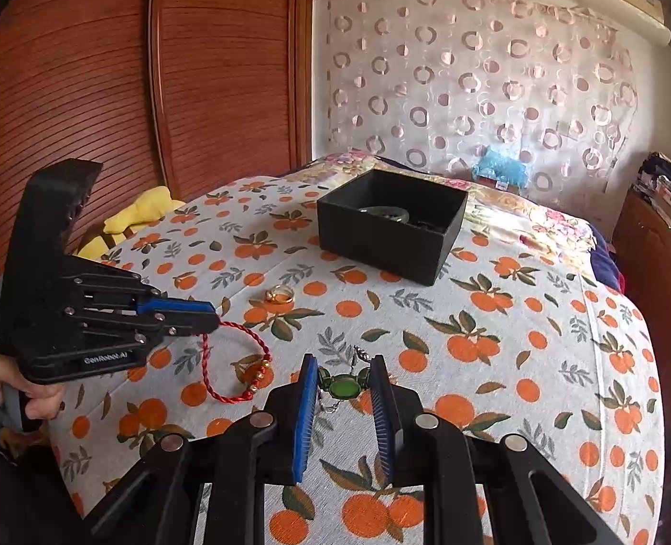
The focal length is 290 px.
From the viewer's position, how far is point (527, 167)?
1611 millimetres

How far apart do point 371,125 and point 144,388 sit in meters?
2.25

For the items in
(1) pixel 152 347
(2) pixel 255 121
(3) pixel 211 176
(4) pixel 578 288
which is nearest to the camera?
(1) pixel 152 347

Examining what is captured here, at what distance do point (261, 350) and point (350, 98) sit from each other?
2261 millimetres

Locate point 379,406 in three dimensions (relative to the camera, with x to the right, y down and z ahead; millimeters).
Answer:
(14, 42, 86)

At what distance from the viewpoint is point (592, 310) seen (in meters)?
0.23

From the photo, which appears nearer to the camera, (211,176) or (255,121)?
(211,176)

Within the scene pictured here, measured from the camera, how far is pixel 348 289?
0.26 meters

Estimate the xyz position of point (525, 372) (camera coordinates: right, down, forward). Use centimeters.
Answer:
(14.6, 7.5, 18.3)

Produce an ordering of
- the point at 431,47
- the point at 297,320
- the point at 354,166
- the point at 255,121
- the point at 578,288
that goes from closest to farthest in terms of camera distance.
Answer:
the point at 297,320 < the point at 578,288 < the point at 255,121 < the point at 354,166 < the point at 431,47

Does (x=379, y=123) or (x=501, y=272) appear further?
(x=379, y=123)

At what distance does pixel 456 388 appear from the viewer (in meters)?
0.18

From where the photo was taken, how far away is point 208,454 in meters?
0.07

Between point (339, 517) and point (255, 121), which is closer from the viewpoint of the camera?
point (339, 517)

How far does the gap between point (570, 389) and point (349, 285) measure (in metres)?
0.22

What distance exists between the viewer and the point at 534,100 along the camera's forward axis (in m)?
1.34

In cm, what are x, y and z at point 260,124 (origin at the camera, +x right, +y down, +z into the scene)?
(-32.4, -63.8, 112.8)

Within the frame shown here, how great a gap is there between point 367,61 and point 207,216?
2.03 m

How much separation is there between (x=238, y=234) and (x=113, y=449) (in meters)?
0.27

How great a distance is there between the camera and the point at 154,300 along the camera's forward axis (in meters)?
0.18

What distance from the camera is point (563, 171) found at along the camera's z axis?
56.76 inches

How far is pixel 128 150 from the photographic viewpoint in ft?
2.28

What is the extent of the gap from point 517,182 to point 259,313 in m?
1.89
